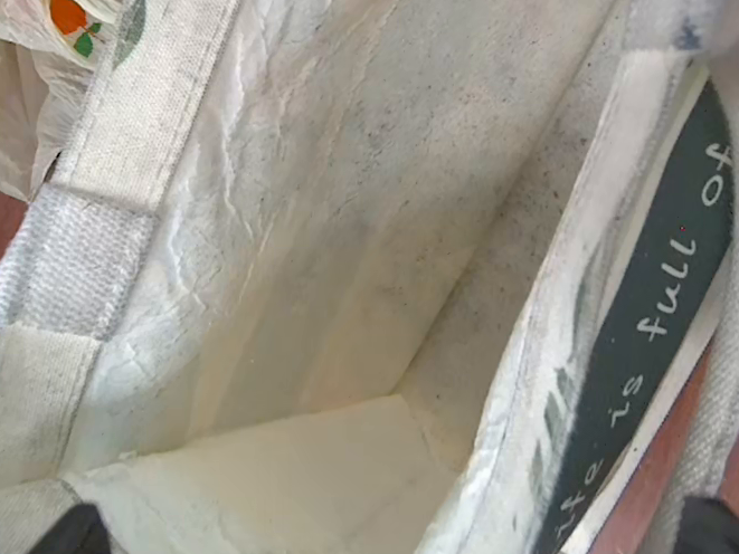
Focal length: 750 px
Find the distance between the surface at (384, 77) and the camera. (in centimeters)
The distance from the camera to the surface at (384, 77) comes out to 27.7 cm.
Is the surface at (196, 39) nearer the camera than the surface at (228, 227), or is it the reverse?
Of the surface at (196, 39) and the surface at (228, 227), the lower depth value goes to the surface at (196, 39).
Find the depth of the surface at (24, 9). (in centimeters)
Along the camera's viewing axis, the surface at (24, 9) is 48.8 cm out.
